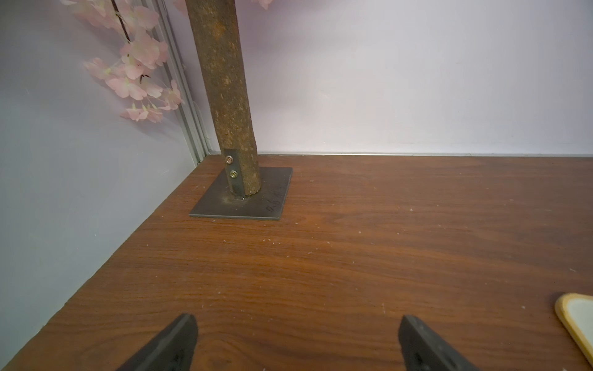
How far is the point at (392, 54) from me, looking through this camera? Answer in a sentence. It's roughly 37.2 centimetres from the lens.
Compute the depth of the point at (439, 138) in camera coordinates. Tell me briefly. 43.7 centimetres, roughly.
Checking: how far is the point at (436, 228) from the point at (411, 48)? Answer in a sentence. They're about 30.0 centimetres apart.
